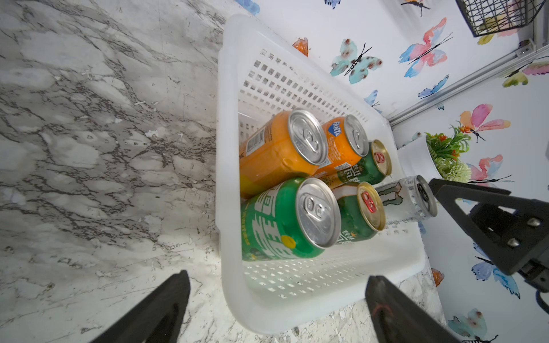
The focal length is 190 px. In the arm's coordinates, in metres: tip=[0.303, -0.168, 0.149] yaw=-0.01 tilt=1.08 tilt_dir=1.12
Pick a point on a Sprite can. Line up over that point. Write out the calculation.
Sprite can: at (290, 218)
Going straight down, the gripper lands at: (245, 282)
Gap right in the picture ≈ 0.028 m
Gap up in the picture ≈ 0.038 m
Picture right, in the arm's axes = (cos(yaw), sin(yaw)) = (cos(-0.01), sin(-0.01)) = (1.000, -0.010)
Picture up, in the arm's axes = (-sin(yaw), cos(yaw)) = (0.010, 1.000)
Move = gap right · picture right + gap up · picture up = 0.028 · (1.000, -0.010) + 0.038 · (0.010, 1.000) = (0.028, 0.038) m
Goal = tip + move = (0.303, -0.168) + (0.028, 0.038) = (0.331, -0.130) m
Distance to move = √(0.028² + 0.038²) = 0.047 m
Lined up before moving (within 0.02 m)? 0.047 ≥ 0.02, so no
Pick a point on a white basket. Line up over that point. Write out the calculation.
White basket: at (279, 294)
Going straight down, the gripper lands at: (245, 282)
Gap right in the picture ≈ 0.040 m
Gap up in the picture ≈ -0.009 m
Picture right, in the arm's axes = (cos(yaw), sin(yaw)) = (cos(-0.01), sin(-0.01)) = (1.000, -0.010)
Picture up, in the arm's axes = (-sin(yaw), cos(yaw)) = (0.010, 1.000)
Move = gap right · picture right + gap up · picture up = 0.040 · (1.000, -0.010) + (-0.009) · (0.010, 1.000) = (0.040, -0.009) m
Goal = tip + move = (0.303, -0.168) + (0.040, -0.009) = (0.343, -0.177) m
Distance to move = √(0.040² + (-0.009)²) = 0.041 m
Lined up before moving (within 0.02 m)? 0.041 ≥ 0.02, so no
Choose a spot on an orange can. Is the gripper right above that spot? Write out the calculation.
Orange can: at (344, 129)
Going straight down, the gripper lands at: (245, 282)
Gap right in the picture ≈ 0.112 m
Gap up in the picture ≈ 0.151 m
Picture right, in the arm's axes = (cos(yaw), sin(yaw)) = (cos(-0.01), sin(-0.01)) = (1.000, -0.010)
Picture up, in the arm's axes = (-sin(yaw), cos(yaw)) = (0.010, 1.000)
Move = gap right · picture right + gap up · picture up = 0.112 · (1.000, -0.010) + 0.151 · (0.010, 1.000) = (0.114, 0.150) m
Goal = tip + move = (0.303, -0.168) + (0.114, 0.150) = (0.417, -0.018) m
Distance to move = √(0.114² + 0.150²) = 0.188 m
Lined up (within 0.02 m)? 0.188 ≥ 0.02, so no
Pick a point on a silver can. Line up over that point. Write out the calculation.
Silver can: at (407, 195)
Going straight down, the gripper lands at: (245, 282)
Gap right in the picture ≈ 0.198 m
Gap up in the picture ≈ 0.085 m
Picture right, in the arm's axes = (cos(yaw), sin(yaw)) = (cos(-0.01), sin(-0.01)) = (1.000, -0.010)
Picture up, in the arm's axes = (-sin(yaw), cos(yaw)) = (0.010, 1.000)
Move = gap right · picture right + gap up · picture up = 0.198 · (1.000, -0.010) + 0.085 · (0.010, 1.000) = (0.199, 0.083) m
Goal = tip + move = (0.303, -0.168) + (0.199, 0.083) = (0.502, -0.085) m
Distance to move = √(0.199² + 0.083²) = 0.216 m
Lined up before moving (within 0.02 m)? 0.216 ≥ 0.02, so no
